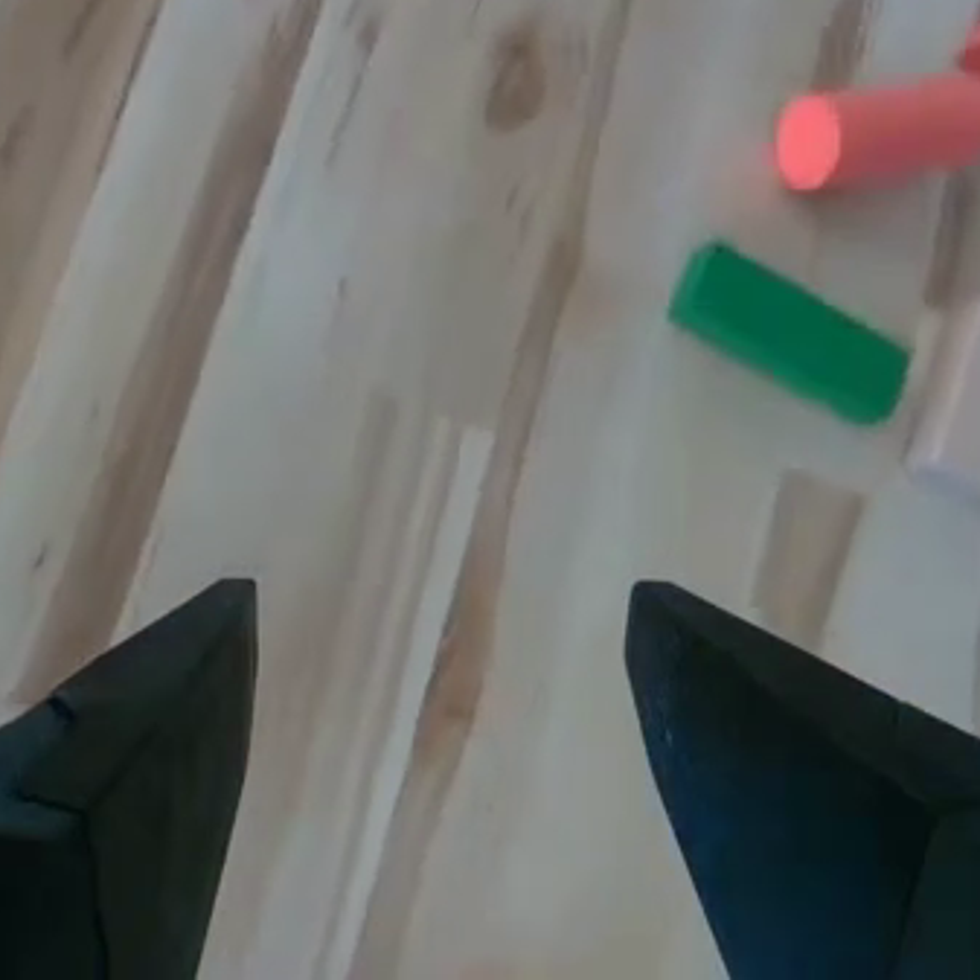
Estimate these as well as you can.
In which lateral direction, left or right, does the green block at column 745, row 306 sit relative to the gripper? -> Right.
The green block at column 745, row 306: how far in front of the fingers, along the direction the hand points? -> 19.4 cm.
